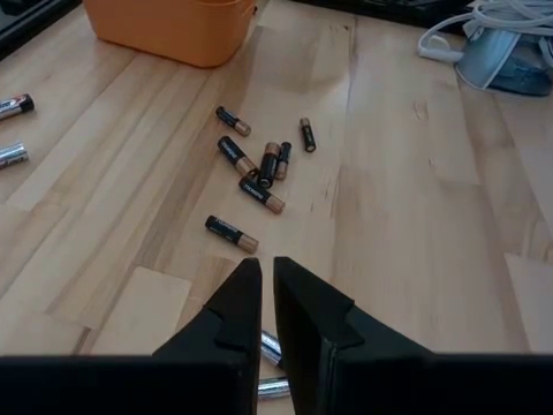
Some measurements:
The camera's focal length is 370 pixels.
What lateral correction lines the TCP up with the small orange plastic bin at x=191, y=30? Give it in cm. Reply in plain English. 5.0 cm to the left, more or less.
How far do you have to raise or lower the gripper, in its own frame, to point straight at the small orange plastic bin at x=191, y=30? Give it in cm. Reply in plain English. About 10.1 cm up.
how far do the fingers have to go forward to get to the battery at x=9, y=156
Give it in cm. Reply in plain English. 20.9 cm or so.
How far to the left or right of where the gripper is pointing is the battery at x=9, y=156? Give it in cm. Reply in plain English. Maybe 19.3 cm to the left.
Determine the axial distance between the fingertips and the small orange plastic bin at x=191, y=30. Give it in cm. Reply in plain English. About 34.3 cm.
